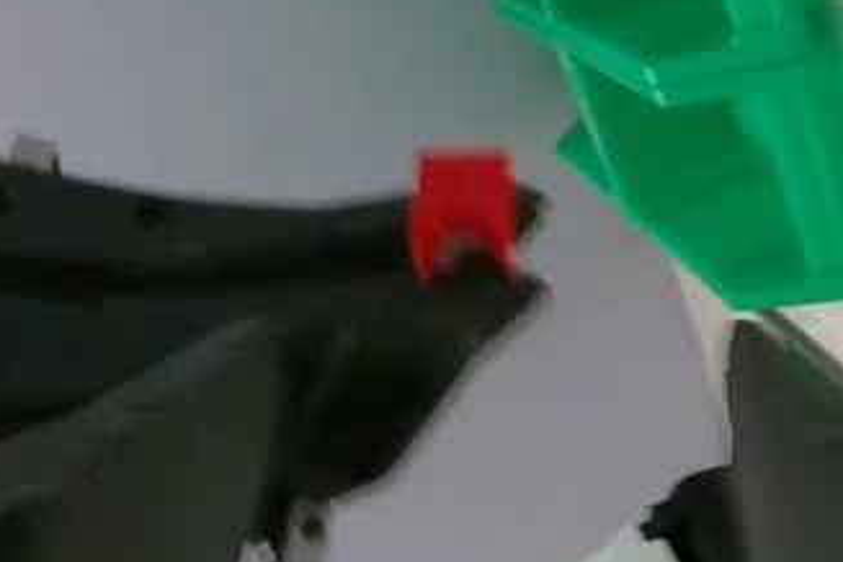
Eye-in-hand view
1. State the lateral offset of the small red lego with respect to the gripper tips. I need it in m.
left: 0.006 meters
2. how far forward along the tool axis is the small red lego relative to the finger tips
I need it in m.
~0.029 meters
